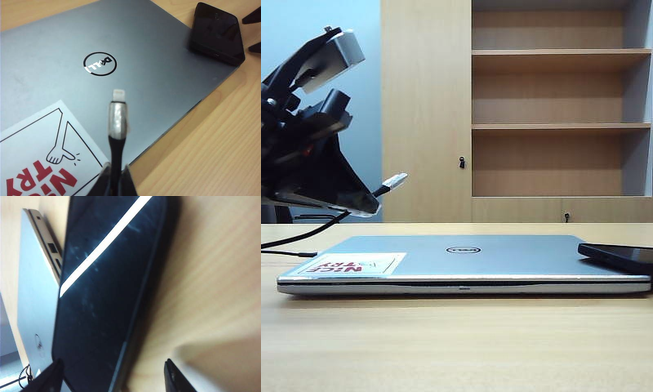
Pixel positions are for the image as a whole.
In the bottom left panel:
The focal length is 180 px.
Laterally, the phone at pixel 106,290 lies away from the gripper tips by 0.3 inches left.
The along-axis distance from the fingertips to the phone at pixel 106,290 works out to 1.4 inches.
